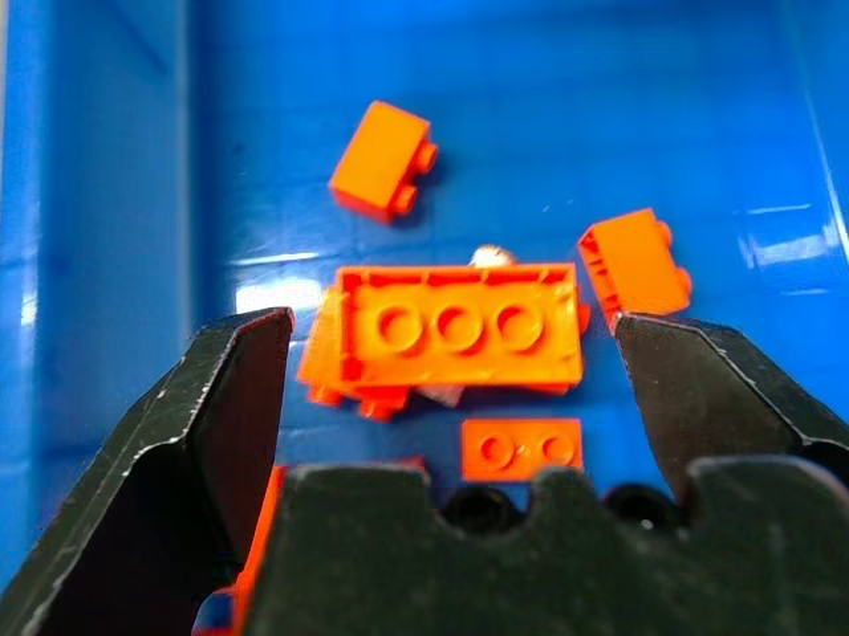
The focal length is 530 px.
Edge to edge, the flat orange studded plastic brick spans 1.2 inches.
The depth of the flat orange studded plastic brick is 5.2 inches.
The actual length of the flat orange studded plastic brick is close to 2.3 inches.
